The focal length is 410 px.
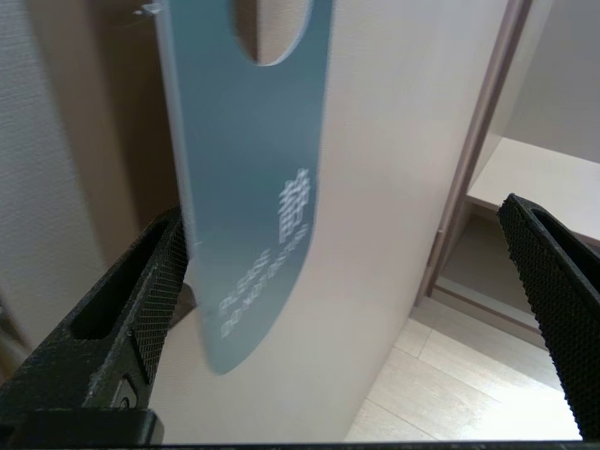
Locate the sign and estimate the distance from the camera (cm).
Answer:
(249,162), 14.5 cm

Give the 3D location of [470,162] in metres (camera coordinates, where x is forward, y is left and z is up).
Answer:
(1.005, -0.422, 0.155)

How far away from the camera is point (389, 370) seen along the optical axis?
1118mm

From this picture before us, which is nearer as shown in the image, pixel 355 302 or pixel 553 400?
pixel 355 302

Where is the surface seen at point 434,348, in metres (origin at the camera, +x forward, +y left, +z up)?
(1.184, -0.391, -0.360)

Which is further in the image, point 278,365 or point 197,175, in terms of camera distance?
point 278,365

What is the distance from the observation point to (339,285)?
496 millimetres

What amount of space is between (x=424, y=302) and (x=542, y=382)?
38.4 cm

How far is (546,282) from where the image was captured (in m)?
0.09

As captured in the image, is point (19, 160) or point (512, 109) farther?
point (512, 109)

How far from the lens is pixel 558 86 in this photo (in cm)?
129.4

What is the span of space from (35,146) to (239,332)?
0.10 m

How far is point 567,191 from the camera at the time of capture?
1153 mm

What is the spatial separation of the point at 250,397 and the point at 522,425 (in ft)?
3.12

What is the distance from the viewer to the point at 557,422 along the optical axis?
102.5 centimetres

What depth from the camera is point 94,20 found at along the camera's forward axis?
0.12 m

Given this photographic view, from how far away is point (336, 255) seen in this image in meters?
0.44

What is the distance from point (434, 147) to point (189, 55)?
0.63m
